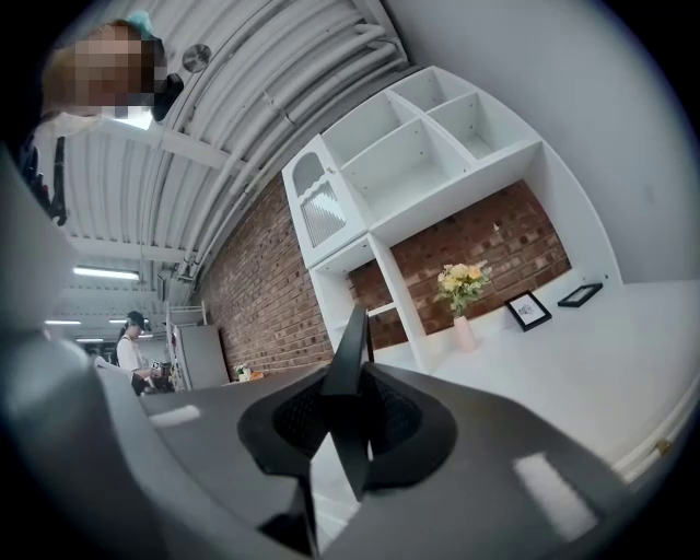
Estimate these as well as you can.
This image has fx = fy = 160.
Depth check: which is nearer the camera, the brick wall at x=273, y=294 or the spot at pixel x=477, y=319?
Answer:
The spot at pixel x=477, y=319.
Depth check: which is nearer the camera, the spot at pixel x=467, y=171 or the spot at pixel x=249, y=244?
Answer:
The spot at pixel x=467, y=171.
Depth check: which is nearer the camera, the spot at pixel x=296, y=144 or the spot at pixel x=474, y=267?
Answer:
The spot at pixel x=474, y=267.
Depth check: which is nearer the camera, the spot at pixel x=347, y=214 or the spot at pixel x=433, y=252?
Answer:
The spot at pixel x=347, y=214.
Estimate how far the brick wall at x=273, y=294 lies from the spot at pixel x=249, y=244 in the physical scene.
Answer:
About 67.3 cm.
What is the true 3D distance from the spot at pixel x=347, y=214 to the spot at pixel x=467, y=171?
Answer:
About 41.1 cm.
